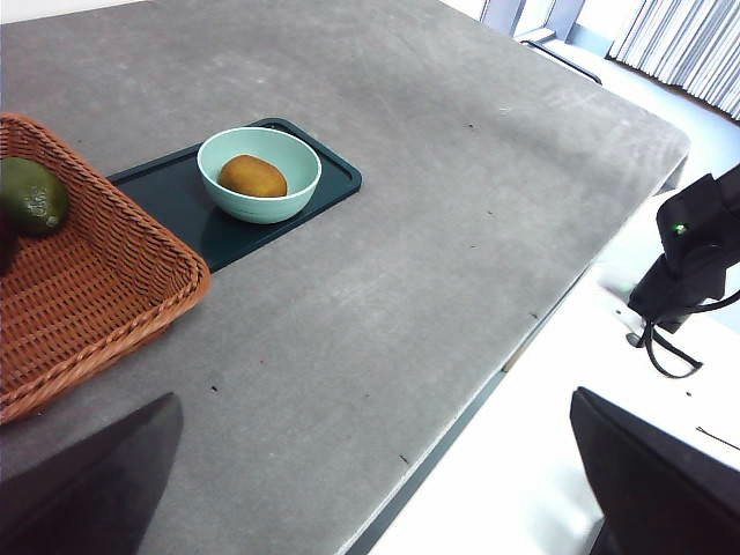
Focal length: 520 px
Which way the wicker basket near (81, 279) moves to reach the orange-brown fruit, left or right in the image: right.
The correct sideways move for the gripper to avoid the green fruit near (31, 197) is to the right.
